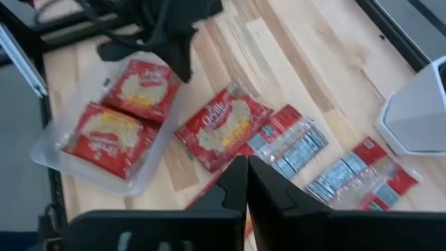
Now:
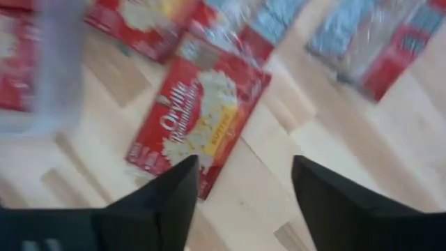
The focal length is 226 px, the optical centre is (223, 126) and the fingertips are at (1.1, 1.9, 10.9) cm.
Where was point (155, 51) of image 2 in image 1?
[210, 164]
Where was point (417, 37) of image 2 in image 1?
[380, 204]
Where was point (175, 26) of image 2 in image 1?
[226, 153]
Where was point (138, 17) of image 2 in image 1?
[206, 141]
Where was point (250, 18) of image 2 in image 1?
[273, 161]
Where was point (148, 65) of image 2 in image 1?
[201, 170]
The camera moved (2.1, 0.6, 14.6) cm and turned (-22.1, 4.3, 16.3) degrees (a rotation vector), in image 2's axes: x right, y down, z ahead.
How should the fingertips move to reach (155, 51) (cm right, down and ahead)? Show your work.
In image 1: (210, 164)
Lens distortion: small
Corrected for the turn = (210, 164) rotated by (22.1, -4.3, -16.3) degrees = (192, 81)
Shift in x = 192 − 155 = 37 px
Pixels from centre = 192 − 223 = -31 px
Depth = (focal length × move right − pixels from centre × move ahead) / shift = (226 × 2.1 − (-31) × 14.6) / 37 = (474.6 − (-452.6)) / 37 = 927.2 / 37 = 25.1 cm
Right of the camera = (x − centre x) × depth / focal length = (155 − 223) × 25.1 / 226 = -7.6 cm
Down from the camera = (y − centre y) × depth / focal length = (51 − 126) × 25.1 / 226 = -8.3 cm
Offset = (right, down, depth) − fingertips = (-7.6, -8.3, 25.1) − (1.1, 1.9, 10.9) = (-8.7, -10.2, 14.2) cm
Would the fingertips close on that exact spot? no
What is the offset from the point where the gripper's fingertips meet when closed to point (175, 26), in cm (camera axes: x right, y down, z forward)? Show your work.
In image 1: (226, 153)
Lens distortion: small
Corrected for the turn = (226, 153) rotated by (22.1, -4.3, -16.3) degrees = (204, 66)
Shift in y = 66 − 26 = 40 px
Pixels from centre = 66 − 126 = -60 px
Depth = (focal length × move down − pixels from centre × move ahead) / shift = (226 × 0.6 − (-60) × 14.6) / 40 = (135.6 − (-876)) / 40 = 1011.6 / 40 = 25.3 cm
Right of the camera ≈ -5.4 cm
Down from the camera ≈ -11.3 cm
Offset = (right, down, depth) − fingertips = (-5.4, -11.3, 25.3) − (1.1, 1.9, 10.9) = (-6.5, -13.2, 14.4) cm
Would the fingertips close on that exact spot? no
